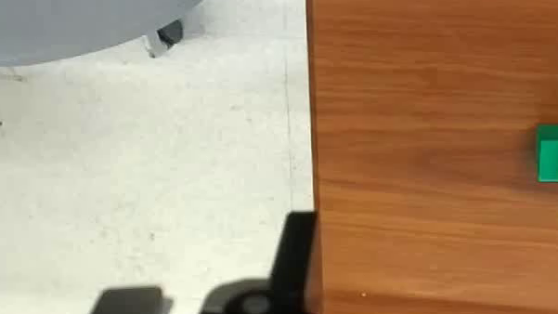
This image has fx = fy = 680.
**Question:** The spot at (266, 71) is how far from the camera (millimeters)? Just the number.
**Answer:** 1331

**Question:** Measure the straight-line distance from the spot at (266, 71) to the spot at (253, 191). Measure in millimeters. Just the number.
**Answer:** 271

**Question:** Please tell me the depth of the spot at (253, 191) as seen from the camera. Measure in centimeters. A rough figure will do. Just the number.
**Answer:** 146

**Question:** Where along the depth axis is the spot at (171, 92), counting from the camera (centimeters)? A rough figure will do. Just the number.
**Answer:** 141

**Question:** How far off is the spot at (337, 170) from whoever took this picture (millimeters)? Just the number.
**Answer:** 491

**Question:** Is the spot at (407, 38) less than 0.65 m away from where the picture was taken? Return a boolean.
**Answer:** true

